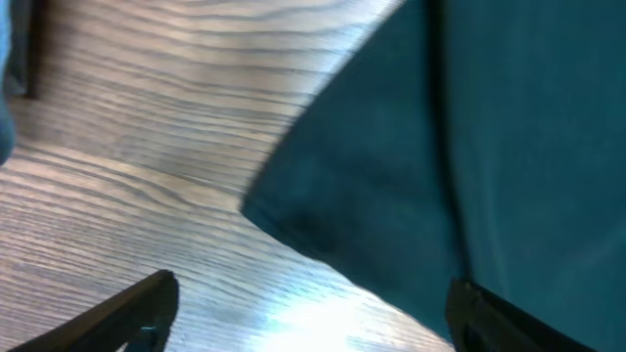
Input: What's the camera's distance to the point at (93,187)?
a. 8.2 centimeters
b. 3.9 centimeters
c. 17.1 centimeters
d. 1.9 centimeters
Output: c
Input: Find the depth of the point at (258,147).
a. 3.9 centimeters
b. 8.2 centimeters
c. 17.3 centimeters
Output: c
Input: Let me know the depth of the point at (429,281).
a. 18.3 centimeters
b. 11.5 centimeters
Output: a
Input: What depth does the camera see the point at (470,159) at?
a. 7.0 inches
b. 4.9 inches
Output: a
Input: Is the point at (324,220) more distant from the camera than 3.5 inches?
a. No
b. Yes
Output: b
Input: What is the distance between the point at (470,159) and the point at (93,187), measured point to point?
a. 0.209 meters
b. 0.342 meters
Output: a
